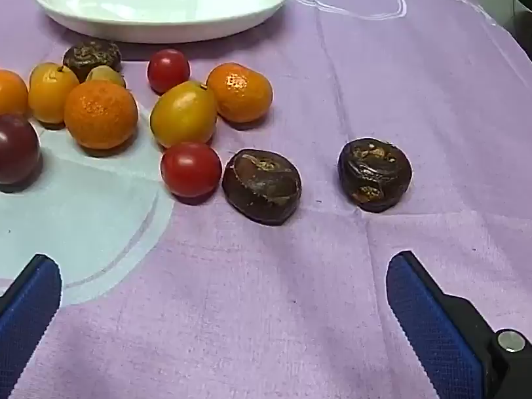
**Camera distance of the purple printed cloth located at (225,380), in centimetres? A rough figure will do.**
Approx. 14 cm

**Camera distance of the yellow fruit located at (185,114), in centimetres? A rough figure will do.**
Approx. 22 cm

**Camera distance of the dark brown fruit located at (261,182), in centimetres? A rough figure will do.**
Approx. 19 cm

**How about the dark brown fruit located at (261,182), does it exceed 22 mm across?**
Yep

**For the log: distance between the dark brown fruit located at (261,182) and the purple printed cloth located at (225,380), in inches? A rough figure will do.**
Approx. 4 in

